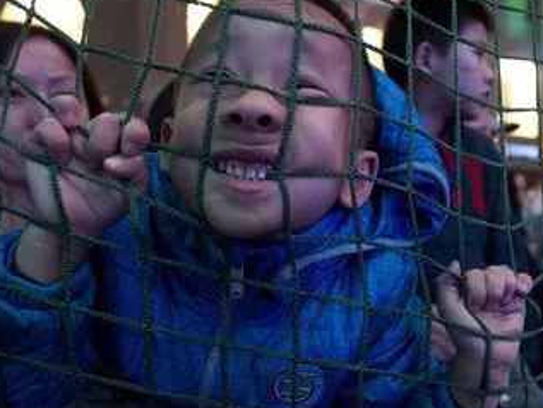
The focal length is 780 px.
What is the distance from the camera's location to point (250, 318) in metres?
0.73

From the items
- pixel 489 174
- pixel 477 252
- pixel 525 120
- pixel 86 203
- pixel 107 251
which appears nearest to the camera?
pixel 86 203

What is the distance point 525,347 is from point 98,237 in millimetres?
465

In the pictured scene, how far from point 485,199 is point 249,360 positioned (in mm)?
749

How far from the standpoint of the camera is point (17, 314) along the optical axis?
631 millimetres

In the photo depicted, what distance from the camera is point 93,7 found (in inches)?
25.1

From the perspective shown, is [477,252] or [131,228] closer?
[131,228]

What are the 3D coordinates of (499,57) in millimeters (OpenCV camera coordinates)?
(229, -147, 768)

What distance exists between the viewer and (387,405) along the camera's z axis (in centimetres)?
74

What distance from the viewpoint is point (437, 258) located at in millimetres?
1103

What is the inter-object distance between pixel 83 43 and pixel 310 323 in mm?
322

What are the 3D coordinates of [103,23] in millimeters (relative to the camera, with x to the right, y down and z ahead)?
(-163, -177, 775)

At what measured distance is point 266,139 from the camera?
2.14ft

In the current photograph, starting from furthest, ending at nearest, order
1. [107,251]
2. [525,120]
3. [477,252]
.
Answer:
1. [525,120]
2. [477,252]
3. [107,251]

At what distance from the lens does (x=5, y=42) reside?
0.90 m

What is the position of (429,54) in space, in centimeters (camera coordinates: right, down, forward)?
(31, -29, 151)

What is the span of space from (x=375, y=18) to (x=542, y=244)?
5278mm

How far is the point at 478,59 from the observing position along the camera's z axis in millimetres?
1440

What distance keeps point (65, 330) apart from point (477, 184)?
34.9 inches

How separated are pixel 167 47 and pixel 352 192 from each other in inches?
12.3

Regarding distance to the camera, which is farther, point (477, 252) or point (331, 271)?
point (477, 252)

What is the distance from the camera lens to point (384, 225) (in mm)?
806
